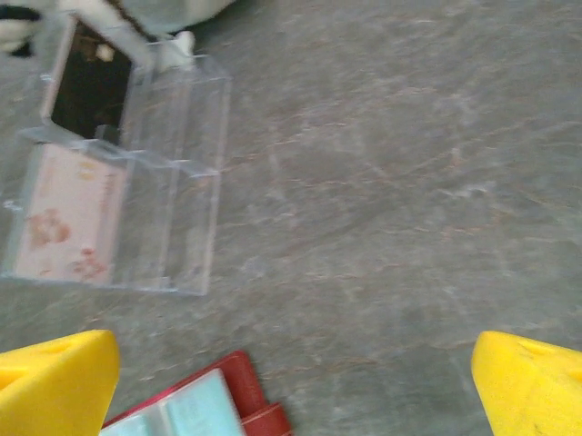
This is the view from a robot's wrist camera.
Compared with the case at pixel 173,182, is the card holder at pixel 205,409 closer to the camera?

Yes

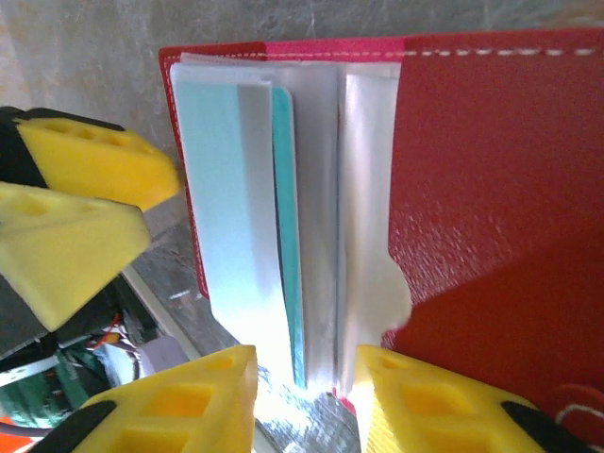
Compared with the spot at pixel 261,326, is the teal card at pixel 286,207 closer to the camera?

Yes

